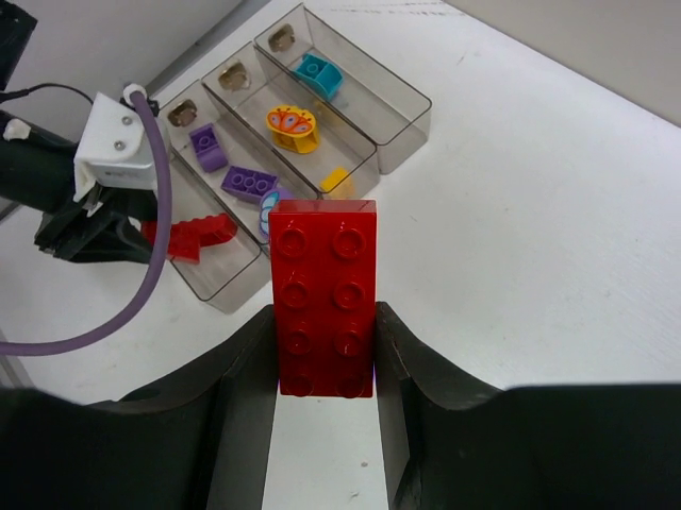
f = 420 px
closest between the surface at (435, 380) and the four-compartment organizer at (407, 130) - The surface at (435, 380).
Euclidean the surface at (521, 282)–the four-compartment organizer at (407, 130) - 20 cm.
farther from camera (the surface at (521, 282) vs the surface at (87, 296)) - The surface at (87, 296).
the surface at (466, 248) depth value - 44 cm.
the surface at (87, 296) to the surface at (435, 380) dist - 52 cm.
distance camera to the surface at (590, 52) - 47 cm.
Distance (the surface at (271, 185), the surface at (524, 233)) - 28 cm.
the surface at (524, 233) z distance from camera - 44 cm.
